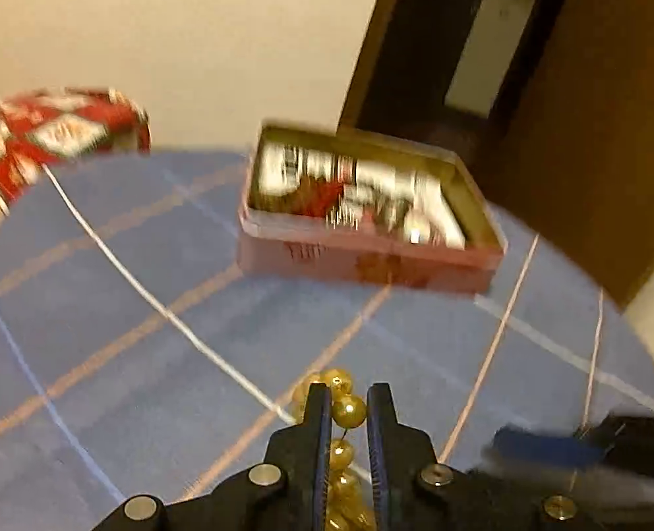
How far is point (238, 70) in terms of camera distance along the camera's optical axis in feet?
4.06

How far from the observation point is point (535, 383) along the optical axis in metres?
0.25

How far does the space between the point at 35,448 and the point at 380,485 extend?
0.557 feet

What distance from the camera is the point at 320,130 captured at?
36.3cm

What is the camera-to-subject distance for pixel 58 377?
6.84 inches

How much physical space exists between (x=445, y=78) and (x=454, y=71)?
9.8 cm

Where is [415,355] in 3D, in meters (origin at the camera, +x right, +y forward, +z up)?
(0.056, 0.250, -0.057)

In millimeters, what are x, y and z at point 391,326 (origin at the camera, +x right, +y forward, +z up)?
(43, 266, -41)

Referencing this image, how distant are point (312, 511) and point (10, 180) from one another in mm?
387

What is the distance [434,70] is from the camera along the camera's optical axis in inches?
108.85

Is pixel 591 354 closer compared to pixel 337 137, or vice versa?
pixel 591 354

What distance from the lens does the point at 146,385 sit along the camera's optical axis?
0.19 metres

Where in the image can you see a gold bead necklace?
(349, 410)

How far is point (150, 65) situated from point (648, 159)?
63.62 inches

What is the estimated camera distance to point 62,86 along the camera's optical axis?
114.8 centimetres

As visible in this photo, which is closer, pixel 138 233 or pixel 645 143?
pixel 138 233

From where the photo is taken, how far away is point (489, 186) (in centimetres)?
181.8

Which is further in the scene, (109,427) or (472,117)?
(472,117)

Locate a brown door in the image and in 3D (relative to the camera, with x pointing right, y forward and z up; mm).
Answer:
[638,68], at (981, 897, 658)
